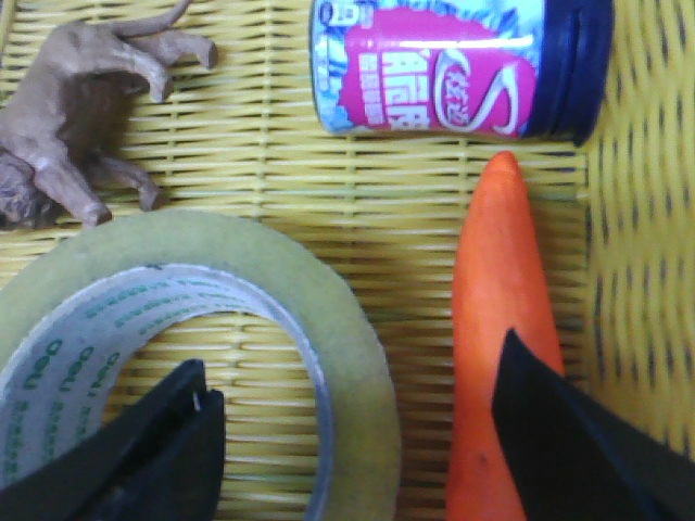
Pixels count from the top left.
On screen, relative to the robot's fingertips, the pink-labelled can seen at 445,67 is higher.
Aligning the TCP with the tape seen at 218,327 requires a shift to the left.
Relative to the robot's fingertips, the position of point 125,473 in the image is lower.
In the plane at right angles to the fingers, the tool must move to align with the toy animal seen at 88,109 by 88 mm left and 51 mm up.
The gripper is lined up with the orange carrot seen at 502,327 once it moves 38 mm right and 2 mm up.
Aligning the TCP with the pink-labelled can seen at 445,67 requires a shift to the right.
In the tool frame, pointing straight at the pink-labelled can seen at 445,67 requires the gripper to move up.
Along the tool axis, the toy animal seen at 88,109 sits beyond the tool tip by 84 mm.
